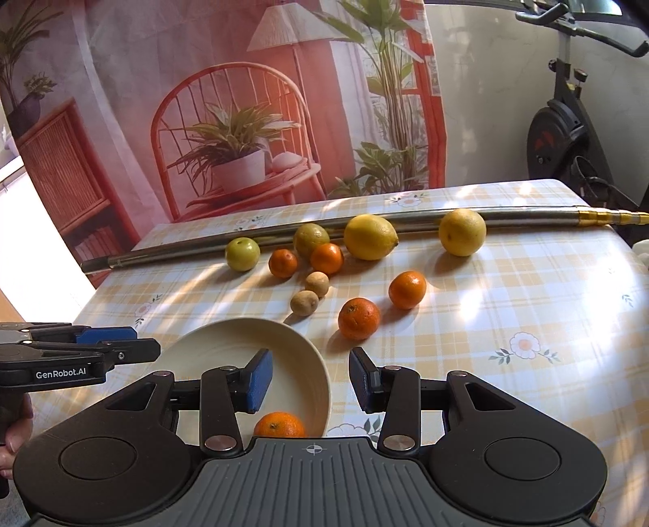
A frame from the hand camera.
If a gripper meant to grasp the leftmost of the green apple or the orange seen at column 359, row 317 in the image slipped onto the other one, which did it end up grasping?

the orange

Making a collage where they overlap and the real depth order is kept, which of the orange seen at column 359, row 317 or the green apple goes behind?

the green apple

Turn the image a quarter turn counterclockwise. Which of the tangerine seen at column 276, row 423 or the green apple would then be further left?

the green apple

Would the orange seen at column 359, row 317 need a longer hook than the green apple to pull it in to the camera?

no

Shifting my gaze from the orange seen at column 359, row 317 to the green apple in this shot, do my eyes move right or left?

left

